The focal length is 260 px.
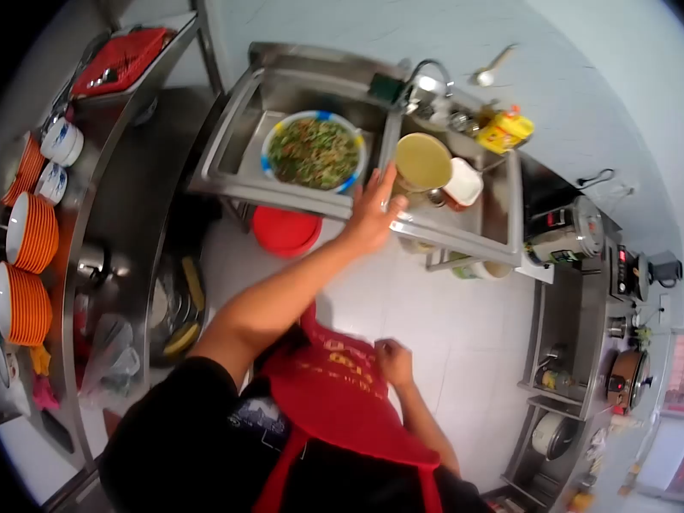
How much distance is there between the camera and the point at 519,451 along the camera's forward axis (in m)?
1.462

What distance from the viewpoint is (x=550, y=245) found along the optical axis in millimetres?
1241

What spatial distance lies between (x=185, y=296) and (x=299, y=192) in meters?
0.877

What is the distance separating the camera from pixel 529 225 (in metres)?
1.344

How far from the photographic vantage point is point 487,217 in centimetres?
100.8

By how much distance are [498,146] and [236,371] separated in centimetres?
113.0

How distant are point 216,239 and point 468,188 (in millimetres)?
1233

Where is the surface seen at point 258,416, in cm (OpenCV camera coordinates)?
(-8.0, 14.5, 20.0)

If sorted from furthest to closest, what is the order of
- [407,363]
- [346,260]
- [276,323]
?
[407,363] > [346,260] > [276,323]

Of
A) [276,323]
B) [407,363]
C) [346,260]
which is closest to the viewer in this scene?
[276,323]

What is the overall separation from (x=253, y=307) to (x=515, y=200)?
1.019m

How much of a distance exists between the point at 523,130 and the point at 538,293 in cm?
151.1

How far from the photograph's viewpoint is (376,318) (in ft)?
4.846

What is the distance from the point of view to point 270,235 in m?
1.199

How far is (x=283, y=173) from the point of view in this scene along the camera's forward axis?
850 millimetres

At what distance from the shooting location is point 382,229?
1.319 ft

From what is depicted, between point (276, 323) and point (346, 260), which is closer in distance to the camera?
point (276, 323)

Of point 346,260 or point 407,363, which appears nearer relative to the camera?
point 346,260

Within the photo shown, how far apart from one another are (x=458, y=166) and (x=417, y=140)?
29.0 centimetres

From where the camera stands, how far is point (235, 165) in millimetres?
871

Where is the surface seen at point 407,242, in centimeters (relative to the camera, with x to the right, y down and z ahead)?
(41.0, -9.0, 160.7)

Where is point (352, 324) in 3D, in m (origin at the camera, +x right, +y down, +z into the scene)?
(0.059, 0.394, 1.480)

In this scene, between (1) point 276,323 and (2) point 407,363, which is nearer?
(1) point 276,323
